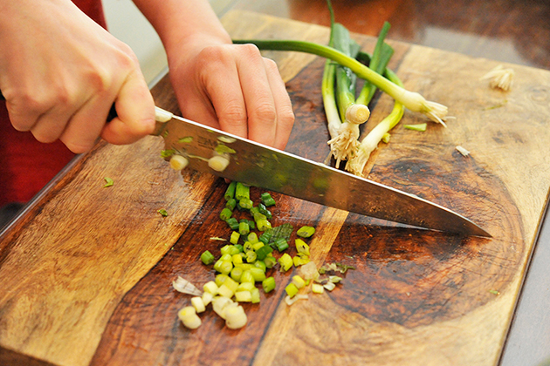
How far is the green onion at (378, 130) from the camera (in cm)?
65.4
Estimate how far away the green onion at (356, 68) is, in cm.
69.4
